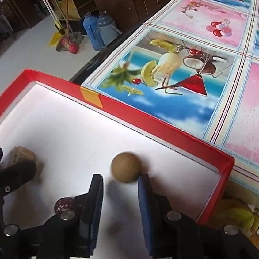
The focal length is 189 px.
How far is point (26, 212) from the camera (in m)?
0.142
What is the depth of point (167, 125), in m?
0.117
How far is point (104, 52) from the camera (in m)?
0.239
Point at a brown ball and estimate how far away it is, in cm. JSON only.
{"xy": [126, 167], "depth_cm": 12.4}
